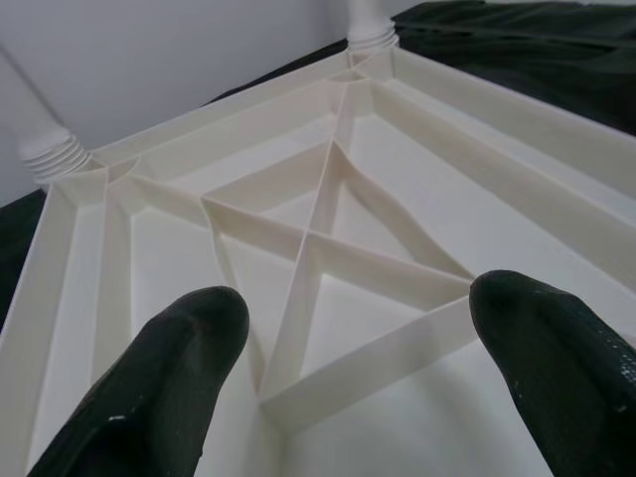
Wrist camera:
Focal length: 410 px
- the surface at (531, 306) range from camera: 7.9 cm.
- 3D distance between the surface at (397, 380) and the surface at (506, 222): 10.2 cm.
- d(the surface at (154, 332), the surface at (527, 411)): 7.4 cm.
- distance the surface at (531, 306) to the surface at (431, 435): 7.1 cm.
